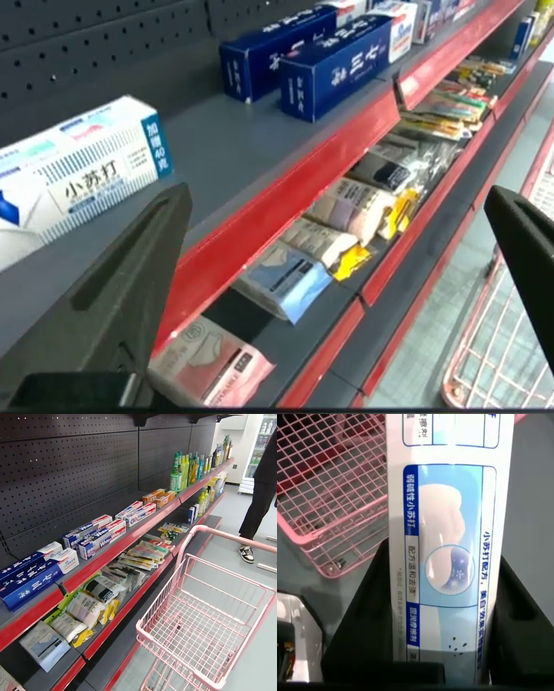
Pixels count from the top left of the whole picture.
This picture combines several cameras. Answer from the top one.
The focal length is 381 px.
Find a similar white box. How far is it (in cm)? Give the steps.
Location: (53, 178)
Endpoints: (11, 144), (65, 232)
Apparent size = √((65 - 11)² + (232 - 144)²) = 103 px
Physical size ≈ 6.6 cm
Depth = focal length · physical size / apparent size = 381 · 6.6 / 103 = 24.4 cm
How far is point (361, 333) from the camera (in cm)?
108.7
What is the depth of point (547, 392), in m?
1.072
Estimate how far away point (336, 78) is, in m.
0.364
